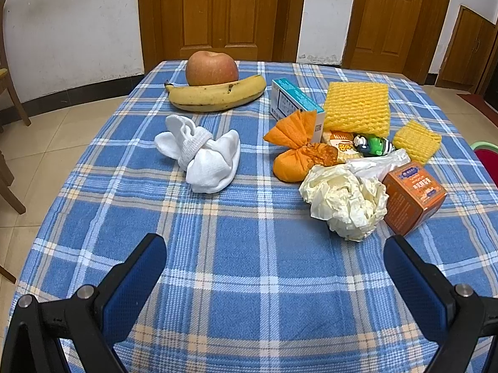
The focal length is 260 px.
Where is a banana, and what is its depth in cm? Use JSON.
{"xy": [220, 97], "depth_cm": 31.4}
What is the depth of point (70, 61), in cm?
115.3
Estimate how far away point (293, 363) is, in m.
0.128
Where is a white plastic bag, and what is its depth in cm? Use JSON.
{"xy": [351, 203], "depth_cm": 18.0}
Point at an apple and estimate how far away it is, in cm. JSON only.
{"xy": [206, 66], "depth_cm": 32.3}
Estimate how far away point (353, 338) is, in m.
0.143
